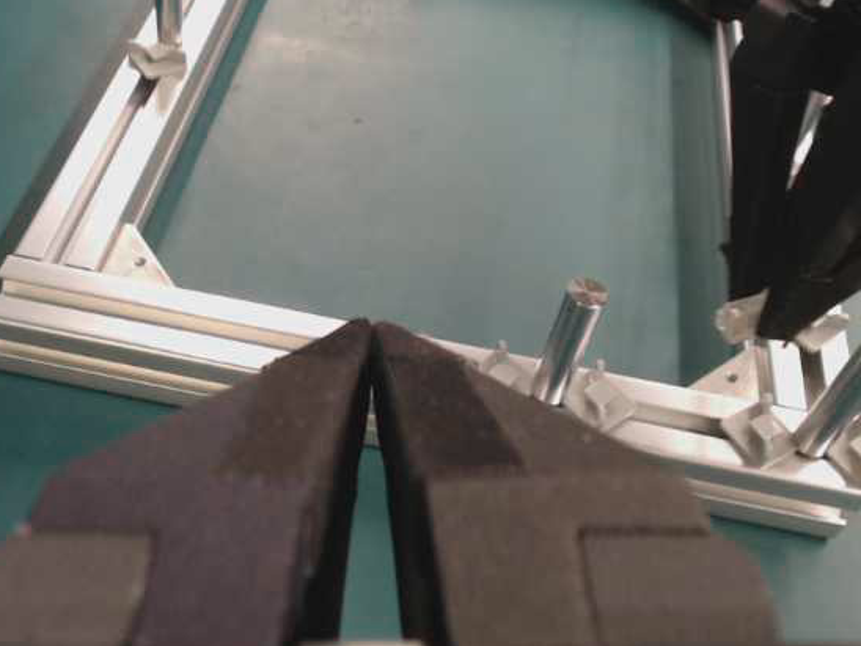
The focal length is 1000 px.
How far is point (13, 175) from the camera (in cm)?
42.2
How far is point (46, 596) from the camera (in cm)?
7.0
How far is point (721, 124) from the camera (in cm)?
47.6
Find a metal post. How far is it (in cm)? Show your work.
Position in the image: (583, 302)
Edge pixels: (551, 333), (587, 348)
Span in the image = sqrt((587 - 551)^2 + (348 - 333)^2) = 39 px
True span: about 1.2 cm
Depth = focal length * true span / span in the image = 1000 * 1.2 / 39 = 30.8 cm
